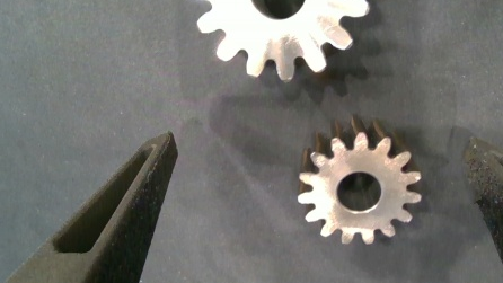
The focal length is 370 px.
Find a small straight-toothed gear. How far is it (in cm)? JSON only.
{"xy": [358, 178], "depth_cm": 12.9}
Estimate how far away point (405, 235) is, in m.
0.16
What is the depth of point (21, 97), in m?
0.15
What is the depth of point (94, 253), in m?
0.08
